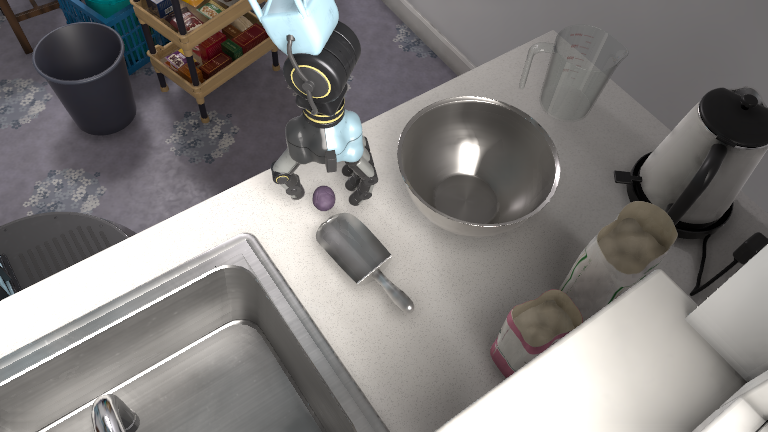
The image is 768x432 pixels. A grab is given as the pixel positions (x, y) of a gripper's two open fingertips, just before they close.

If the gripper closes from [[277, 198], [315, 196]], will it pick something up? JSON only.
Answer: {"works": false, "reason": "finger_hits_object"}

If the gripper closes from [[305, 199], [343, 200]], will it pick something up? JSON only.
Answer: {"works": true}

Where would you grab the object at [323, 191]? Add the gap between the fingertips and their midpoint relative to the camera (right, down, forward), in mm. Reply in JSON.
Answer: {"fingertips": [[307, 202], [341, 201]], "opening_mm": 58, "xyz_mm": [-102, -24, 1097]}

